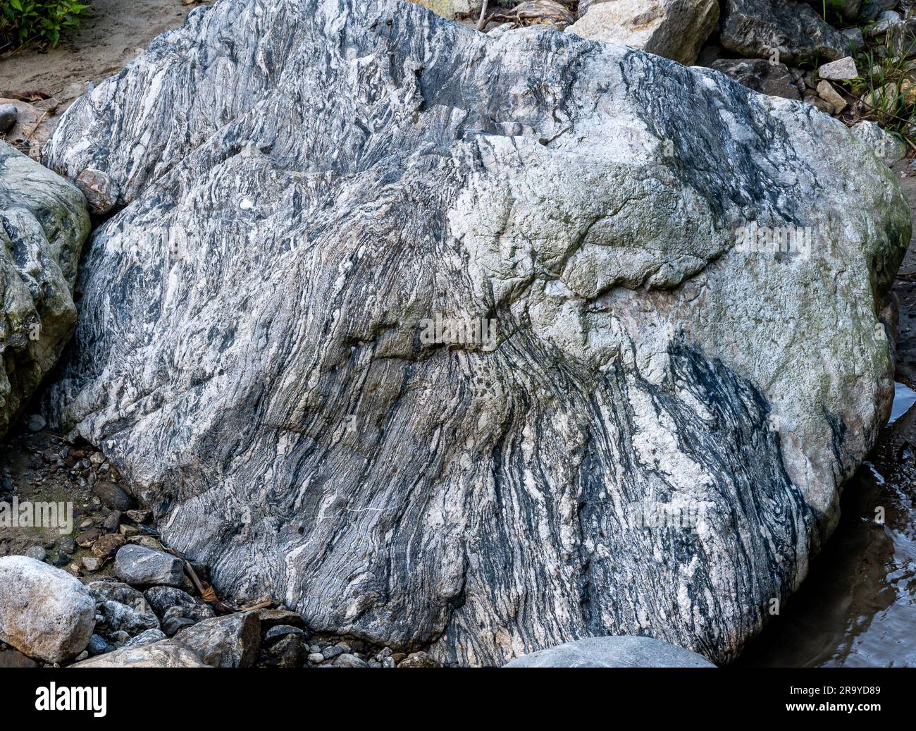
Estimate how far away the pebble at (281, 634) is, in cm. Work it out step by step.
Opposite edges: (262, 640), (304, 632)
Actual span ≈ 21.0 cm
Span in pixels = √((304 − 262)² + (640 − 632)²) = 43 px
Focal length ≈ 870 px
Distance from the camera = focal length × actual span / span in pixels = 870 × 21.0 / 43 = 424.9 cm
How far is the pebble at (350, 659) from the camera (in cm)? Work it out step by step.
Opposite edges: (332, 663), (367, 664)
Actual span ≈ 17.6 cm
Span in pixels = √((367 − 332)² + (664 − 663)²) = 35 px
Distance from the camera = focal length × actual span / span in pixels = 870 × 17.6 / 35 = 437.5 cm
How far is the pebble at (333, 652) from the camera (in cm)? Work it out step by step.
Opposite edges: (323, 657), (348, 647)
Actual span ≈ 13.5 cm
Span in pixels = √((348 − 323)² + (657 − 647)²) = 27 px
Distance from the camera = focal length × actual span / span in pixels = 870 × 13.5 / 27 = 435.0 cm
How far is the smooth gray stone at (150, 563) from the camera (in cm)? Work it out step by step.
Opposite edges: (113, 562), (186, 578)
Actual span ≈ 37.8 cm
Span in pixels = √((186 − 113)² + (578 − 562)²) = 75 px
Distance from the camera = focal length × actual span / span in pixels = 870 × 37.8 / 75 = 438.5 cm
